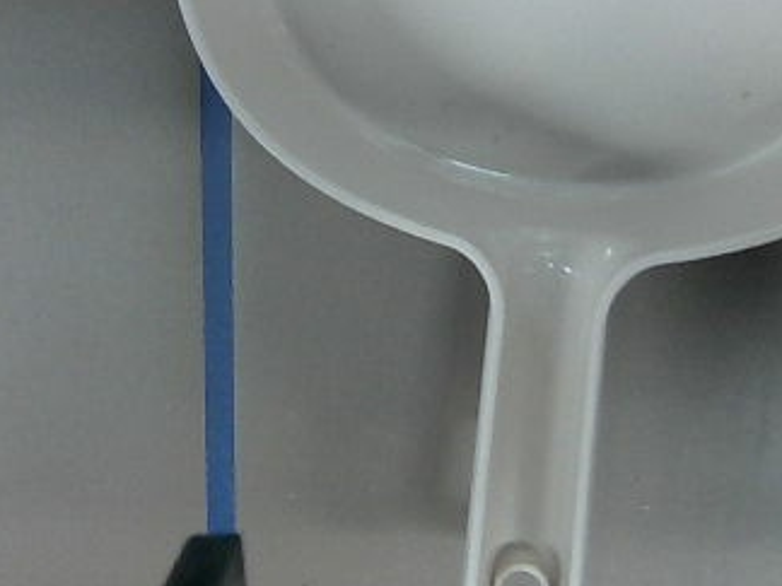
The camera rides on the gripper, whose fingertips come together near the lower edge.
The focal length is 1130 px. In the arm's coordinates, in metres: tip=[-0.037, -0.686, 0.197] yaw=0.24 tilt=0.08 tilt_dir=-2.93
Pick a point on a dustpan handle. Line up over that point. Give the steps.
Dustpan handle: at (529, 502)
Where the gripper would land: (554, 349)
Error right in the image ≈ -0.006 m
Error up in the image ≈ -0.037 m
Image right, in the arm's axes = (cos(yaw), sin(yaw)) = (cos(0.24), sin(0.24)) = (0.971, 0.238)
Image up, in the arm's axes = (-sin(yaw), cos(yaw)) = (-0.238, 0.971)
Move = error right × image right + error up × image up = -0.006 × (0.971, 0.238) + (-0.037) × (-0.238, 0.971) = (0.003, -0.037) m
New position = tip + move = (-0.037, -0.686) + (0.003, -0.037) = (-0.034, -0.723) m
Distance to move = √(0.003² + (-0.037)²) = 0.037 m
Lined up to begin with (within 0.02 m)? 0.037 ≥ 0.02, so no
